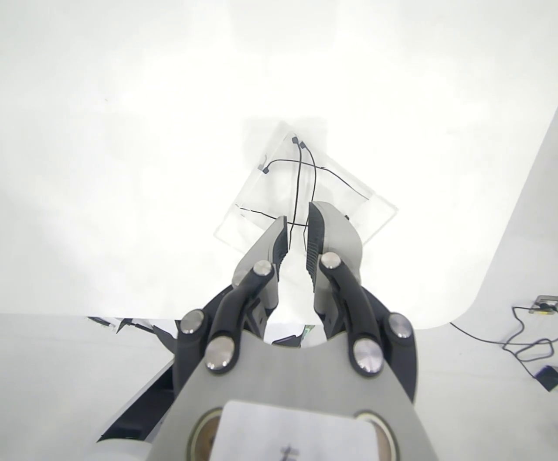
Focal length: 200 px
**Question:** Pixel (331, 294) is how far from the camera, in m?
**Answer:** Around 0.082 metres.

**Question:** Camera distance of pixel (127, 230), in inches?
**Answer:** About 7.6 inches.

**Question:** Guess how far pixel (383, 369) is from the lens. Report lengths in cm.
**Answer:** It's about 5.4 centimetres away.

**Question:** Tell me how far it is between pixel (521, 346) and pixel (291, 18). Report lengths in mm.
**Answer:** approx 1845 millimetres

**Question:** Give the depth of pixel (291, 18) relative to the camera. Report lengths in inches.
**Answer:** I'd say 5.0 inches.

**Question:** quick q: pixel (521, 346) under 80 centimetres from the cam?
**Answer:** No.

